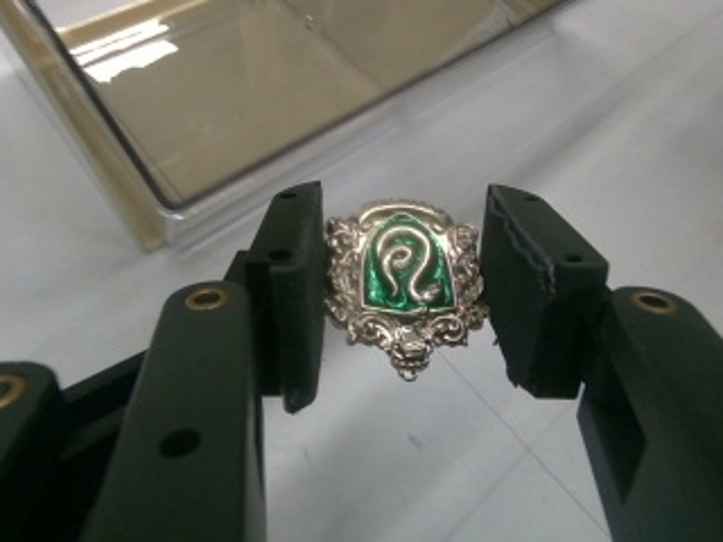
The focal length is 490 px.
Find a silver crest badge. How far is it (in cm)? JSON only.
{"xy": [405, 283], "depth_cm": 8.7}
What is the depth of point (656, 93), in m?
0.270
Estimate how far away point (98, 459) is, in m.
0.064
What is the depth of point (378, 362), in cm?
18.2
